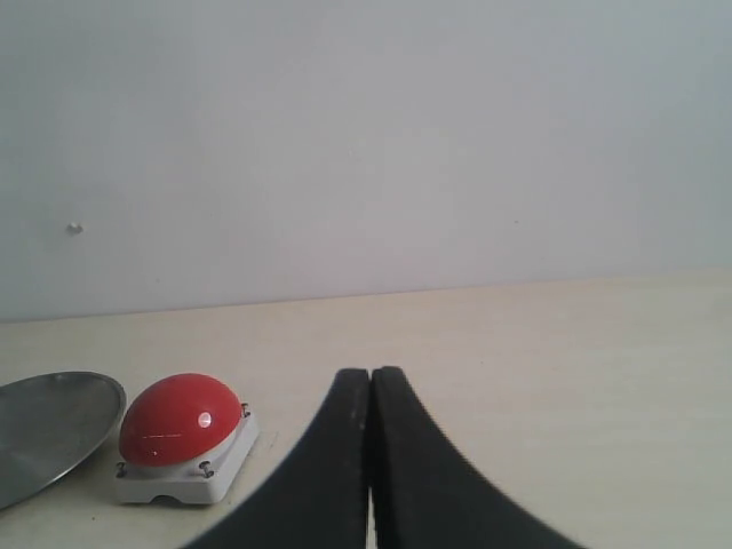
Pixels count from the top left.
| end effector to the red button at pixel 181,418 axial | 24.3 cm |
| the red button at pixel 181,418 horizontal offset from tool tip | 13.1 cm left |
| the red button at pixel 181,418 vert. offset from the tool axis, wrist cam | 18.2 cm down |
